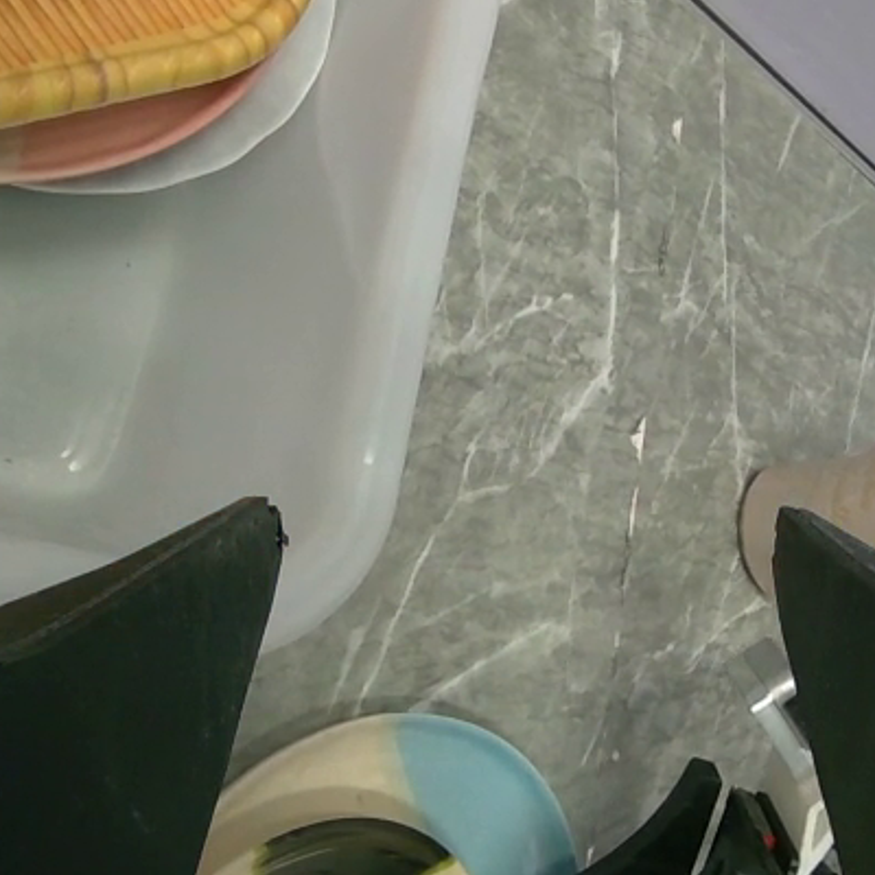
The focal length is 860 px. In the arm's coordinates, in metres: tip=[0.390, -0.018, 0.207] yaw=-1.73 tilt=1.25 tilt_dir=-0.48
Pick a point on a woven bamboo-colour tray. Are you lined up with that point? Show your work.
Woven bamboo-colour tray: at (73, 1)
Spot straight below the gripper: (333, 547)
Gap right in the image ≈ -0.064 m
Gap up in the image ≈ 0.137 m
Image right, in the arm's axes = (cos(yaw), sin(yaw)) = (cos(-1.73), sin(-1.73)) = (-0.159, -0.987)
Image up, in the arm's axes = (-sin(yaw), cos(yaw)) = (0.987, -0.159)
Move = gap right * image right + gap up * image up = -0.064 * (-0.159, -0.987) + 0.137 * (0.987, -0.159) = (0.145, 0.041) m
Target = tip + move = (0.390, -0.018) + (0.145, 0.041) = (0.535, 0.023) m
Distance to move = sqrt(0.145^2 + 0.041^2) = 0.151 m
Lined up (within 0.02 m)? 0.151 >= 0.02, so no
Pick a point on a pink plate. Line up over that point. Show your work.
Pink plate: at (112, 136)
Spot straight below the gripper: (333, 547)
Gap right in the image ≈ -0.049 m
Gap up in the image ≈ 0.109 m
Image right, in the arm's axes = (cos(yaw), sin(yaw)) = (cos(-1.73), sin(-1.73)) = (-0.159, -0.987)
Image up, in the arm's axes = (-sin(yaw), cos(yaw)) = (0.987, -0.159)
Move = gap right * image right + gap up * image up = -0.049 * (-0.159, -0.987) + 0.109 * (0.987, -0.159) = (0.115, 0.031) m
Target = tip + move = (0.390, -0.018) + (0.115, 0.031) = (0.505, 0.013) m
Distance to move = sqrt(0.115^2 + 0.031^2) = 0.119 m
Already lined up (within 0.02 m)? 0.119 >= 0.02, so no
